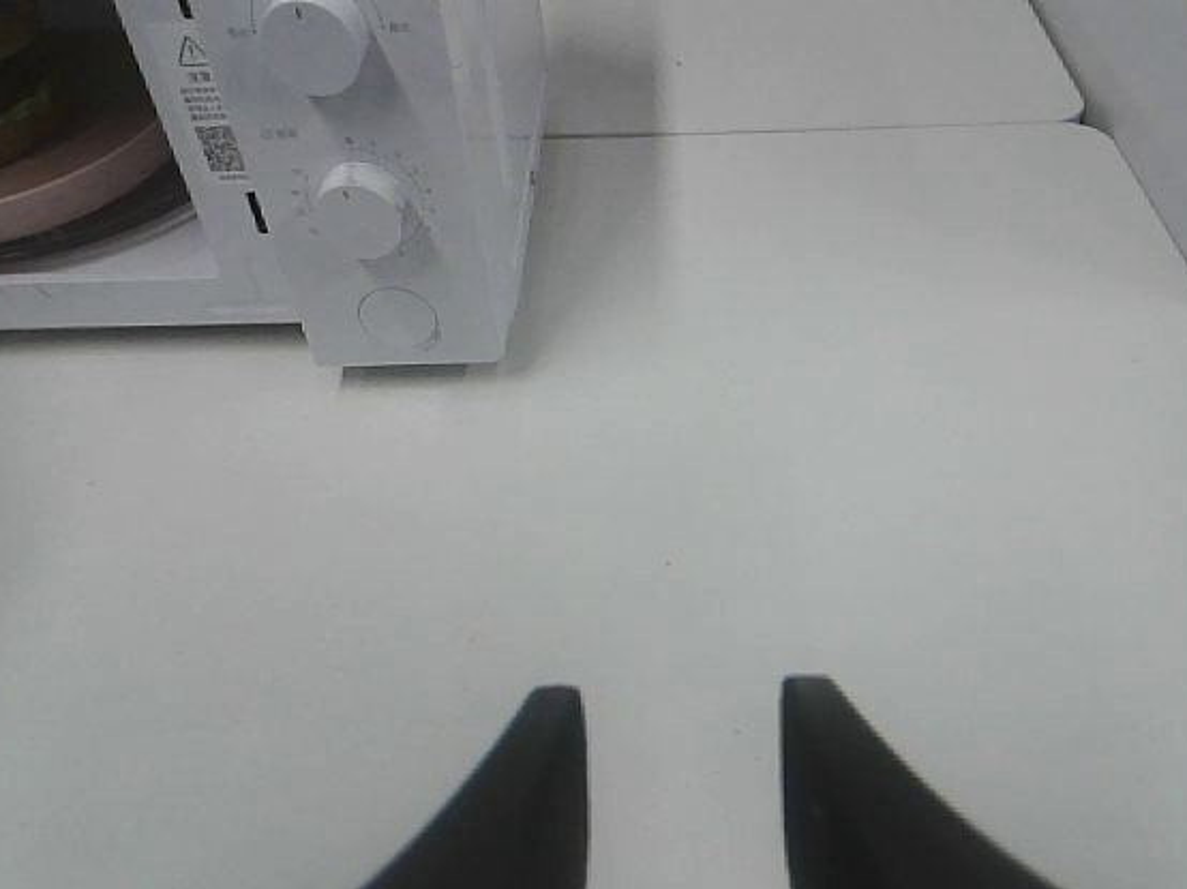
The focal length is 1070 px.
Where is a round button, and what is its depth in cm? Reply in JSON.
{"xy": [313, 41], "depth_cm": 38.7}
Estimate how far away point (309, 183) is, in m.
0.44
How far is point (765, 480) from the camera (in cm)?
48.5
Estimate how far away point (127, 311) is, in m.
0.54
